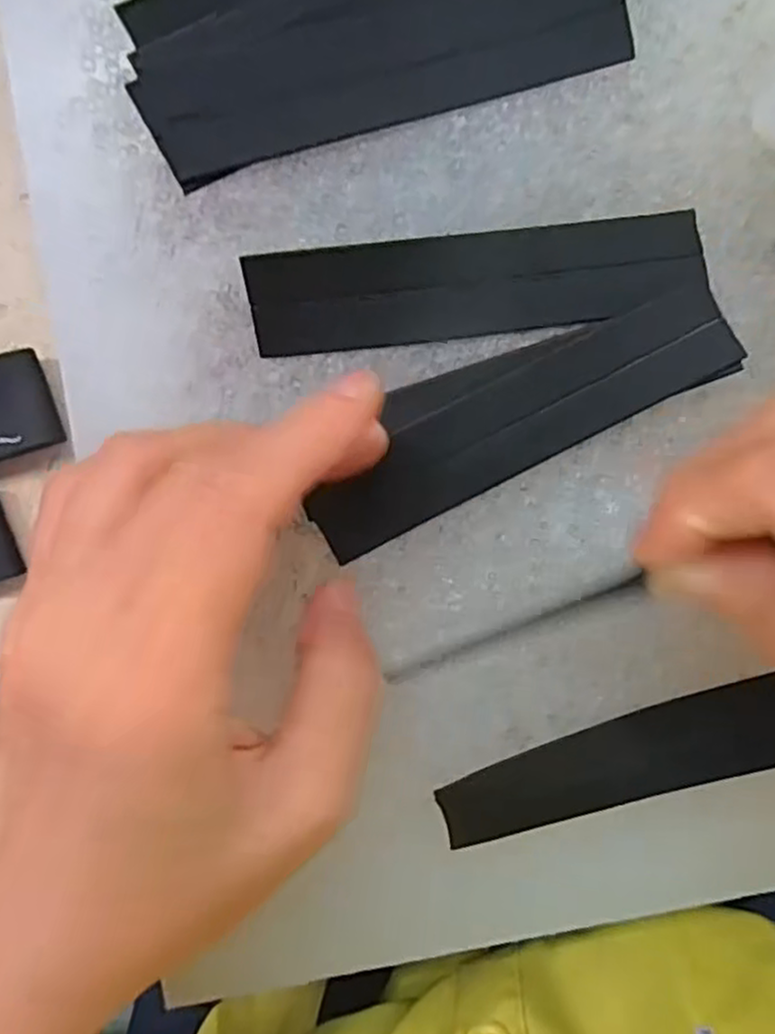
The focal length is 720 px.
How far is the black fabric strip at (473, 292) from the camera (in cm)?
19.5
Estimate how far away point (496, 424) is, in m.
0.20
